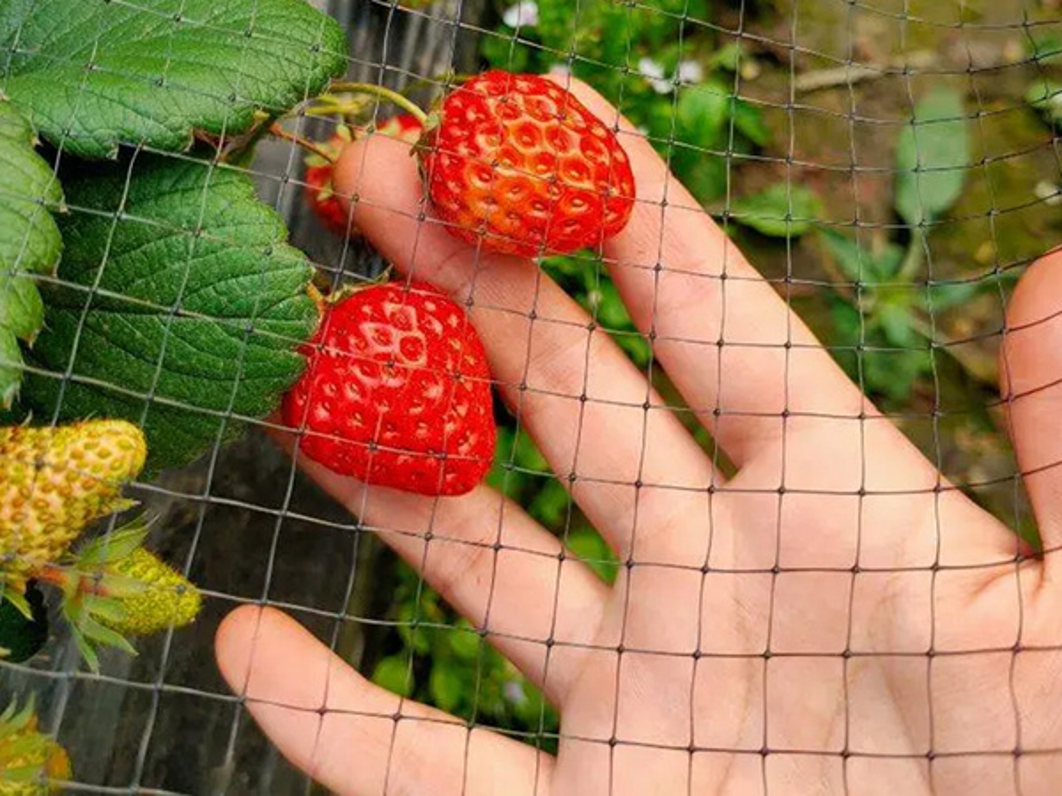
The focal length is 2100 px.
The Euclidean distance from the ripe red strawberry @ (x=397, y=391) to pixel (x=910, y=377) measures 7.1 in.
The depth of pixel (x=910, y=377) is 19.5 in.
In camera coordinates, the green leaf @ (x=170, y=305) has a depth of 13.5 in.
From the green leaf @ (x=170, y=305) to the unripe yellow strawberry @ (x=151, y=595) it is 1.9 in.
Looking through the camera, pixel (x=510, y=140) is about 13.9 in away.
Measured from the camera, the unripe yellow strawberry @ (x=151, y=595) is 13.2 in away.
